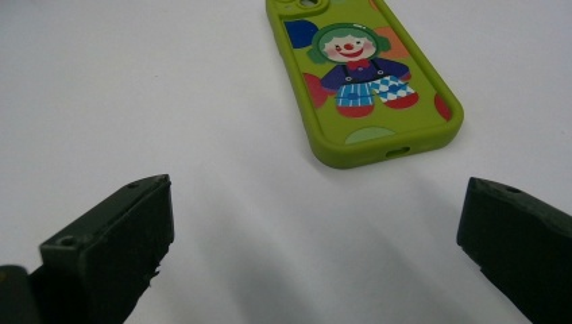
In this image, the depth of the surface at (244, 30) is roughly 20 cm.
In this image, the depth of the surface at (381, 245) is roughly 12 cm.
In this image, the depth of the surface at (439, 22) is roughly 19 cm.
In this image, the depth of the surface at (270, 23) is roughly 20 cm.
